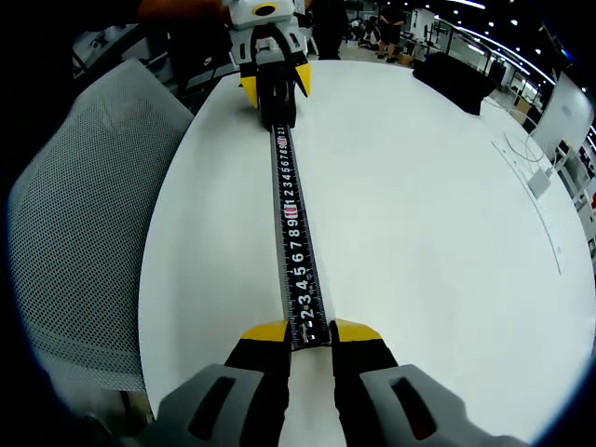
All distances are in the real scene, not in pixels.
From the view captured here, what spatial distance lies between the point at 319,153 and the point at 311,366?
20.1cm

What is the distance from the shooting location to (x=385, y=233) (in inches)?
6.18

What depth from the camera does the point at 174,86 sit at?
707 millimetres

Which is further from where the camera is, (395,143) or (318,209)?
(395,143)

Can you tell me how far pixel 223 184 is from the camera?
7.55 inches

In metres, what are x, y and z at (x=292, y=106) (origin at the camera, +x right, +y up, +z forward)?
(-0.016, 0.150, 0.210)

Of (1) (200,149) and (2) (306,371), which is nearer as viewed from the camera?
(2) (306,371)

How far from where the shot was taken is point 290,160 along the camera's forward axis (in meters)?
0.19

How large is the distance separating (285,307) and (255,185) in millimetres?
119

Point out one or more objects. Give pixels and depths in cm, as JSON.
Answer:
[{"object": "blade", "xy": [291, 214], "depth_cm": 16.0}]

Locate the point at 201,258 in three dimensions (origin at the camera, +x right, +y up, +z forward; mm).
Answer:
(-90, -26, 153)

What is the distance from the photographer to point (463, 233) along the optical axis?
15.2 cm

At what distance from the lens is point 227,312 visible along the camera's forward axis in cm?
13.1

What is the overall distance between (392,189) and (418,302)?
108mm

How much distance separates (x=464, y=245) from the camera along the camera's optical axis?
0.15 m

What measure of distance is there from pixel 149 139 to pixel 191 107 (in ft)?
3.92

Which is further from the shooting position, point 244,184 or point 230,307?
point 244,184

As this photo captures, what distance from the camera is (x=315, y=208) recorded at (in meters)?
0.17
